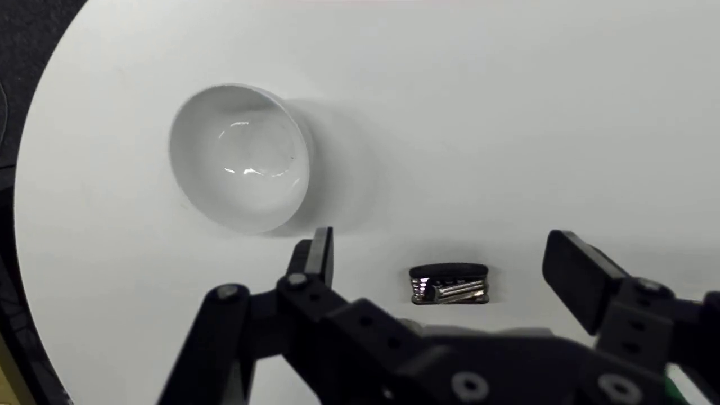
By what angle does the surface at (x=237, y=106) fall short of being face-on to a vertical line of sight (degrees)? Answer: 62°
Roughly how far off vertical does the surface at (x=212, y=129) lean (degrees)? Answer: 27°
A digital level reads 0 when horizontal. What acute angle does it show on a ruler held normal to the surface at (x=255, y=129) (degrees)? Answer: 76°
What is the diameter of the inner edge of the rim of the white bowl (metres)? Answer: 0.13m
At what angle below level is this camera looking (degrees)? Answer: 67°
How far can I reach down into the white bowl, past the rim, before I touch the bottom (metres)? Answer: 0.07m
